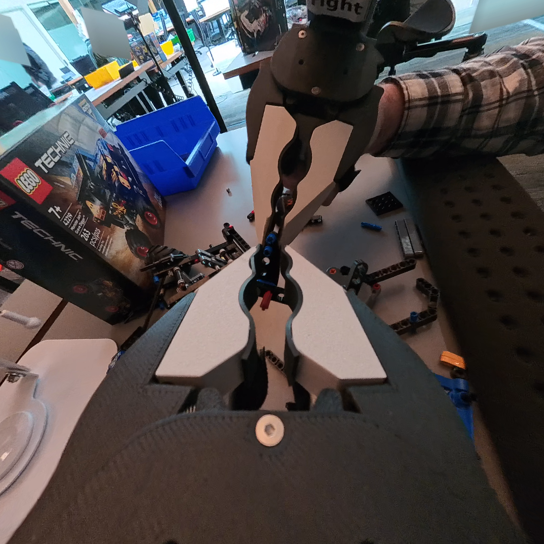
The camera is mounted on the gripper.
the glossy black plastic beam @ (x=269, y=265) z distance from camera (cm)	14.2
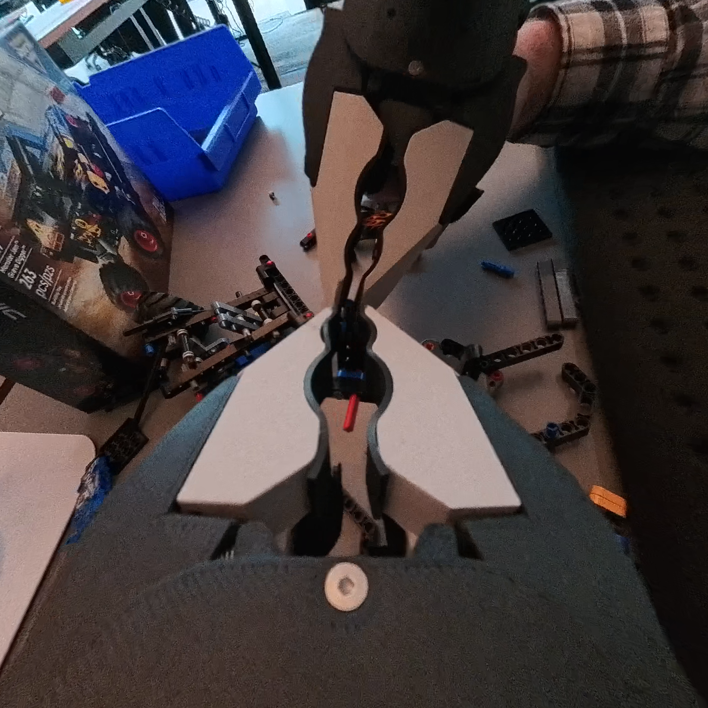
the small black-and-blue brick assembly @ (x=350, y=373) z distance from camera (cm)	15.1
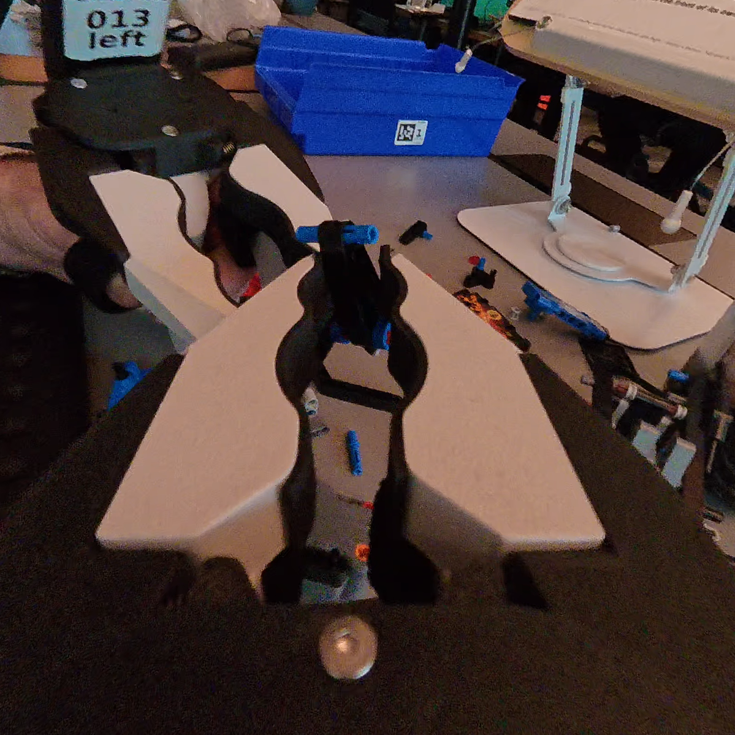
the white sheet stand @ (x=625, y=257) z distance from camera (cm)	45.6
